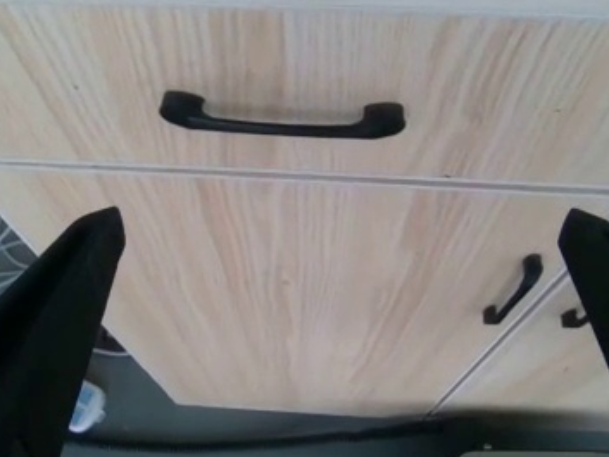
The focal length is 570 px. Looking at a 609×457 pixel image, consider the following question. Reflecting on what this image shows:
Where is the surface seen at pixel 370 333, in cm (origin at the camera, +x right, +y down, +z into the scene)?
(6.8, 10.9, 59.3)

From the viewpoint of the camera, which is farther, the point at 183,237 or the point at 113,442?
the point at 113,442

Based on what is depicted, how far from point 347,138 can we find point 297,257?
16.5cm

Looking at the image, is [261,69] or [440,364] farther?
[440,364]

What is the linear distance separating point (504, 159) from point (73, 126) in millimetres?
243

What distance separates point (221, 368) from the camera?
73.6 centimetres

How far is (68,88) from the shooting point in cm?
29.7

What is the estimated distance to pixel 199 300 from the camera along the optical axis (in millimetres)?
542

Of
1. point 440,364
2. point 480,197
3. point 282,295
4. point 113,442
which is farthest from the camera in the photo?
point 113,442

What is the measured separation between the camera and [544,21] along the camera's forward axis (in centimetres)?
24.4

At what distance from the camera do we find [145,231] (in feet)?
1.409

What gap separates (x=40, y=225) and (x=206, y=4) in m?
0.256

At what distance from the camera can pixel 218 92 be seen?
11.58 inches

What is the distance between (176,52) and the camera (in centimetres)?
27.2

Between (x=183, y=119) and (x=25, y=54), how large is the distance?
7.9 cm

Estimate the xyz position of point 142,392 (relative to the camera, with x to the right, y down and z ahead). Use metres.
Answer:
(-0.279, 0.283, 0.987)

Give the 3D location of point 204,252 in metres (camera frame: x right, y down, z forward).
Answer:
(-0.078, 0.019, 0.453)

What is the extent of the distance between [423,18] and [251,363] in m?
0.538

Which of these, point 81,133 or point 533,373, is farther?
point 533,373

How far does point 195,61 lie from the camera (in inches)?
10.88

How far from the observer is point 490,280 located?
1.518 feet

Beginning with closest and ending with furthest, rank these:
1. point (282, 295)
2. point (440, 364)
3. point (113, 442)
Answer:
1. point (282, 295)
2. point (440, 364)
3. point (113, 442)

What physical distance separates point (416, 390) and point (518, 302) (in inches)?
14.17
